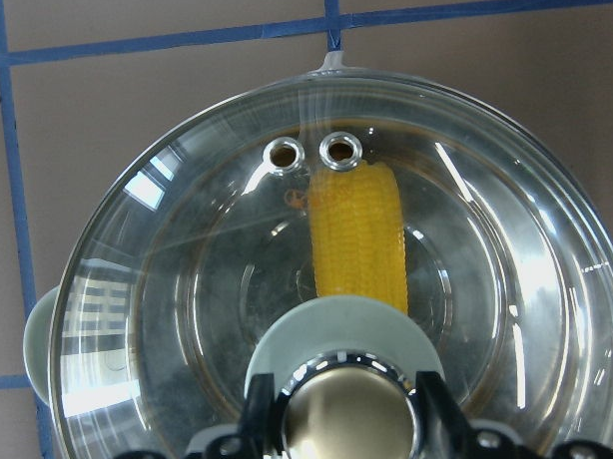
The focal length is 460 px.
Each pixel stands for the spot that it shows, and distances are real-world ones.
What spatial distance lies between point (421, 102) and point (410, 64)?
0.139 meters

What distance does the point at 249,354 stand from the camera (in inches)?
9.73

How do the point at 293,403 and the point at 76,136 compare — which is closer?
the point at 293,403

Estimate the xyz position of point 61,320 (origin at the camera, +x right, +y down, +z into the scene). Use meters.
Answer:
(-0.101, 0.038, 0.192)

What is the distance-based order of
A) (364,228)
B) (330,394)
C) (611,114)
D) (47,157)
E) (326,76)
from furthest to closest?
(47,157), (611,114), (364,228), (326,76), (330,394)

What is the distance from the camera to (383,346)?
6.05 inches

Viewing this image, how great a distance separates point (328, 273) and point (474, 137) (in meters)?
0.093

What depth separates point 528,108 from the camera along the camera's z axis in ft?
1.039

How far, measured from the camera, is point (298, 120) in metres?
0.211

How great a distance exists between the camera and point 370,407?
0.136 metres

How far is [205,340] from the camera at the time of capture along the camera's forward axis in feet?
0.851

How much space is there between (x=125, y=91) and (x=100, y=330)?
0.639ft

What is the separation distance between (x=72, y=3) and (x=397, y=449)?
1.167 ft

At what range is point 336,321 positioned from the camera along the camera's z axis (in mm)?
158

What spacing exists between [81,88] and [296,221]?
0.637 feet

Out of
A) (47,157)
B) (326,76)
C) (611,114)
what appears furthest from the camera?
(47,157)

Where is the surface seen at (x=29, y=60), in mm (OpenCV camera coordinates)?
(-200, -122, 333)

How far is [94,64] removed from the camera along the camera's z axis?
1.085 ft

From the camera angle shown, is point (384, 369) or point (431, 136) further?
point (431, 136)

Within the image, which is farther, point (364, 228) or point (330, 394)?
point (364, 228)

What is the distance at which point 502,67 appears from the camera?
1.037 ft

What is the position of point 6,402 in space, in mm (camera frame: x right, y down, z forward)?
(-225, 130, 348)

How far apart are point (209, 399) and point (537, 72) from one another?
299 mm
